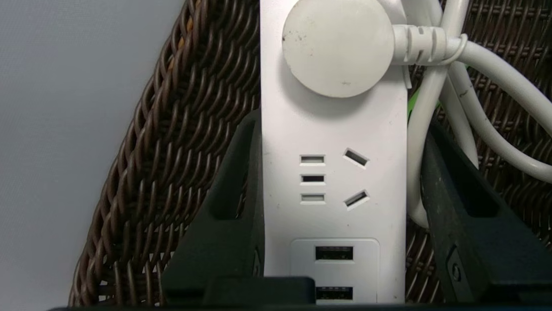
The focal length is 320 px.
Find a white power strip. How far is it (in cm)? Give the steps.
Pixel: (333, 139)
Opposite edges: (262, 126), (406, 125)
Size in pixels = √((406 − 262)² + (126 − 125)²) = 144 px
Actual size ≈ 5.1 cm
Distance from the camera = focal length × actual size / size in pixels = 320 × 5.1 / 144 = 11.3 cm
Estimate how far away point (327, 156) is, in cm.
11.4
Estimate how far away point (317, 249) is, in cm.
11.7
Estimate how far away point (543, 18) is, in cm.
17.8
